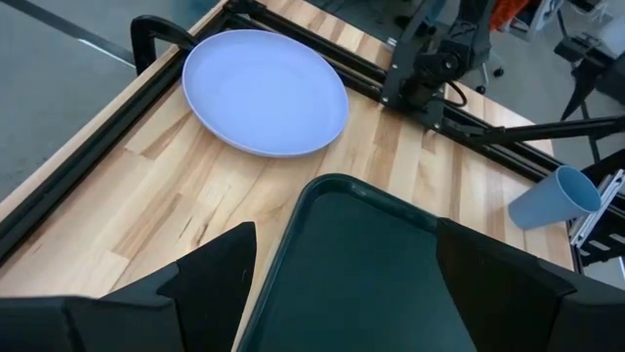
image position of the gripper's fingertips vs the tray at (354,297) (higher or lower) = Higher
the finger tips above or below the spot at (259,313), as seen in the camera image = Above
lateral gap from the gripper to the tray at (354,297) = Right 4cm
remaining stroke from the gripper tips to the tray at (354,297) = 22cm
